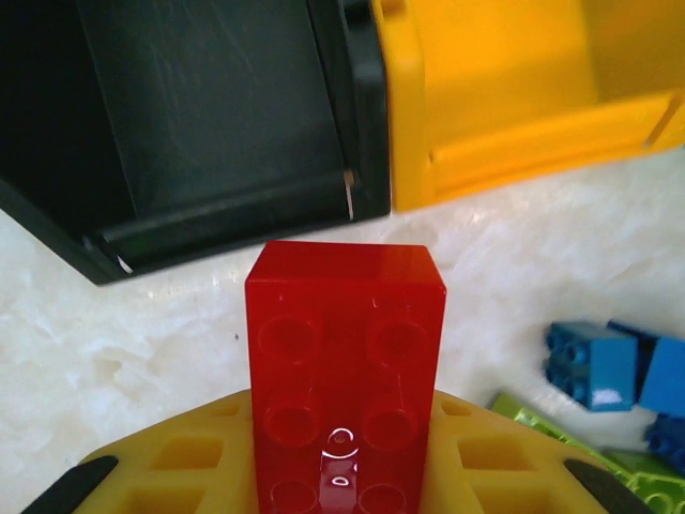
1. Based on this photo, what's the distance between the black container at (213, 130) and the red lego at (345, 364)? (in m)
0.150
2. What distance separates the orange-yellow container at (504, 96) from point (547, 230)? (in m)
0.066
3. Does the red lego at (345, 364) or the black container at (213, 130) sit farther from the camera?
black container
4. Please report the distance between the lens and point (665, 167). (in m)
0.200
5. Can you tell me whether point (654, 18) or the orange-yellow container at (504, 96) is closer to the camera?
point (654, 18)
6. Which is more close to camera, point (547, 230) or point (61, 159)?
point (61, 159)
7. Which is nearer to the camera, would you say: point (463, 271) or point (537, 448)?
point (537, 448)
